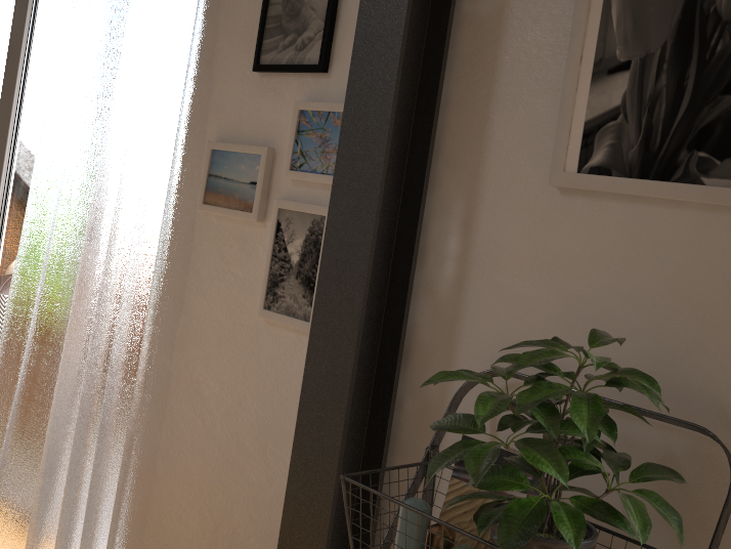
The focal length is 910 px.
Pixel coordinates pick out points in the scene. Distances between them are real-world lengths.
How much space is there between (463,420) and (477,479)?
16cm

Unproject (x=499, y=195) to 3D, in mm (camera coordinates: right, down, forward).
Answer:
(255, -152, 1727)

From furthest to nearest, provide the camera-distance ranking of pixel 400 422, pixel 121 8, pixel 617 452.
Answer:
pixel 121 8 → pixel 400 422 → pixel 617 452

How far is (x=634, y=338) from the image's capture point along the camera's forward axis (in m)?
1.53

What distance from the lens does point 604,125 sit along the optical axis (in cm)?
155

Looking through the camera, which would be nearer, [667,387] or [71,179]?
[667,387]

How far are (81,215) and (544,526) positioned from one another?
1.82m

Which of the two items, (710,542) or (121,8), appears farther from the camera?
(121,8)

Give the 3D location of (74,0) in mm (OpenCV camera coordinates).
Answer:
(-878, -823, 2665)

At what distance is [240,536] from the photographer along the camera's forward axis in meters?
2.20

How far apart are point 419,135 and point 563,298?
1.46 ft

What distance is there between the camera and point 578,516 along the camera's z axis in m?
1.21

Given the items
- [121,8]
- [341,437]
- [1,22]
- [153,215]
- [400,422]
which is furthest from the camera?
[1,22]

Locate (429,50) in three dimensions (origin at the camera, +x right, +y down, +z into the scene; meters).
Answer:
(0.13, -0.45, 1.80)

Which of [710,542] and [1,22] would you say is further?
[1,22]

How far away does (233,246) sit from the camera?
2278 millimetres

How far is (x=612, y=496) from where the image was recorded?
1.55 m

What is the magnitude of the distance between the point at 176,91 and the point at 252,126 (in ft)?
1.07

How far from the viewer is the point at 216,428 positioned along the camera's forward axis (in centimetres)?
229

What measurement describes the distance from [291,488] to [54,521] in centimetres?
116

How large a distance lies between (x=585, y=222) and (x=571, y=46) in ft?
1.04

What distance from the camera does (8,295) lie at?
9.08 feet

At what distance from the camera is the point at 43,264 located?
272cm
